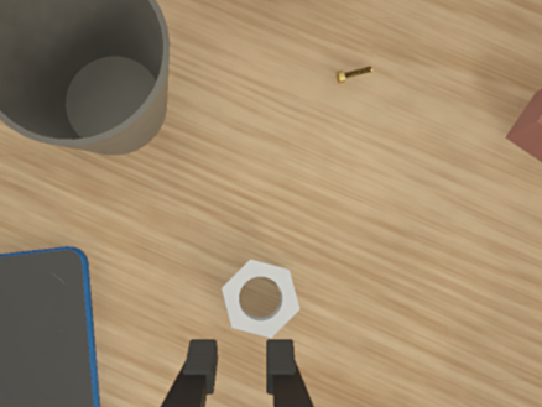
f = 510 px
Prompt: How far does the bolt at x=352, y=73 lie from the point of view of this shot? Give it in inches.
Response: ~12.4 in

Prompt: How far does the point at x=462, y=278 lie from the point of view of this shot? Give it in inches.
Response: ~12.1 in

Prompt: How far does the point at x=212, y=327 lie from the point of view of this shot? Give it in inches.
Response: ~11.7 in

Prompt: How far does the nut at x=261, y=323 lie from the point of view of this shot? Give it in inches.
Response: ~11.0 in

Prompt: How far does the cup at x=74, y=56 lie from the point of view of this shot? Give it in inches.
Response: ~11.7 in

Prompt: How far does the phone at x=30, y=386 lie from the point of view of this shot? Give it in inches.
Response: ~11.0 in

